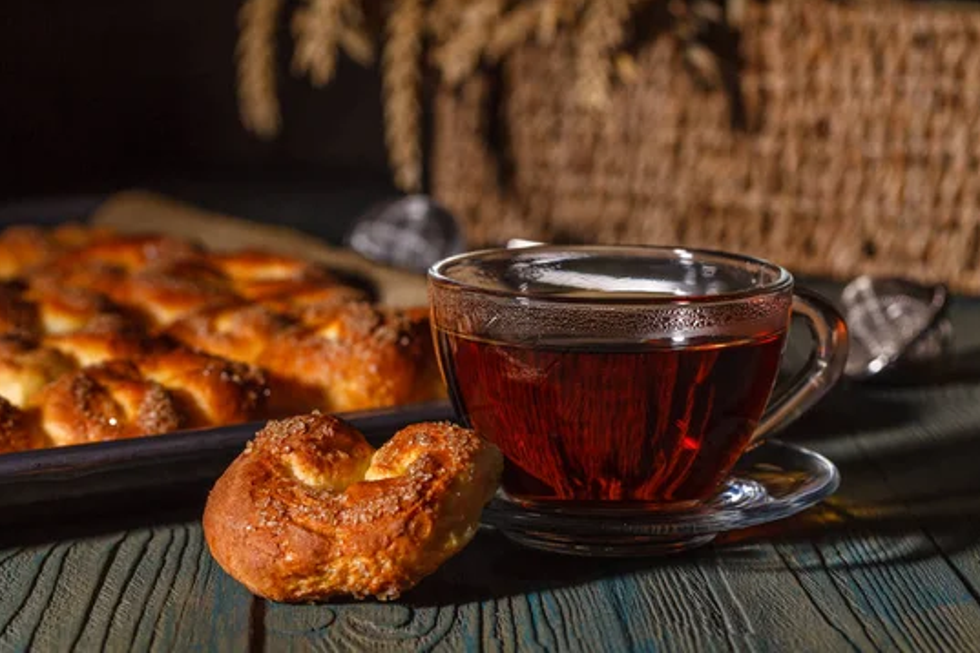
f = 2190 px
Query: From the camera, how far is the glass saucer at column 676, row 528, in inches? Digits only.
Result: 23.4
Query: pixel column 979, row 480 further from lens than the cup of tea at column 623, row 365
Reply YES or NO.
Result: YES
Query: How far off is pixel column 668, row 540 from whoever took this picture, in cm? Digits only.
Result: 60.7
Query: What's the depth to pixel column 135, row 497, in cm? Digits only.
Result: 64.0
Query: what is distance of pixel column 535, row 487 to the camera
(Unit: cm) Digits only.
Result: 62.2
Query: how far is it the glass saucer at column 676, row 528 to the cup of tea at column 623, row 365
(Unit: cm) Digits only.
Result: 4.6
